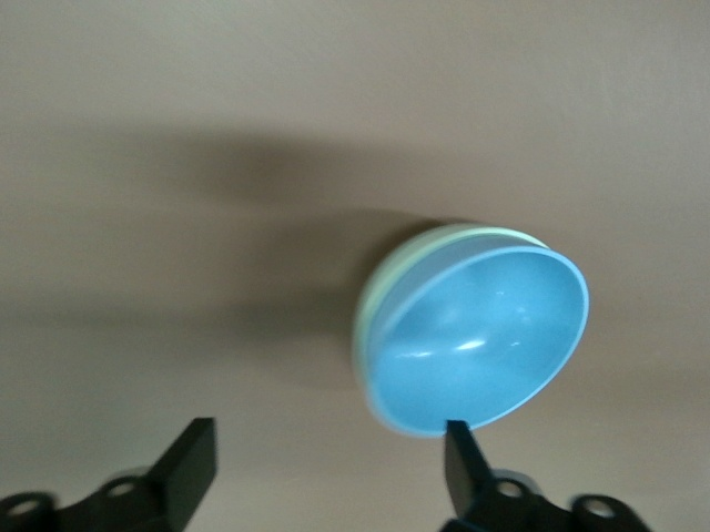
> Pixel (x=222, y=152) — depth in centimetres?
21.3
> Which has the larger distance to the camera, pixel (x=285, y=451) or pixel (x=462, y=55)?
pixel (x=285, y=451)
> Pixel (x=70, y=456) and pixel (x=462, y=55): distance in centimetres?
32.6
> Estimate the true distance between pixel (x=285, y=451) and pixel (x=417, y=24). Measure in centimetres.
27.7
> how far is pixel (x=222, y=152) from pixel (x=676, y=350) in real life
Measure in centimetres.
36.5
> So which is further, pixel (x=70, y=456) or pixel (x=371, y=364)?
pixel (x=70, y=456)
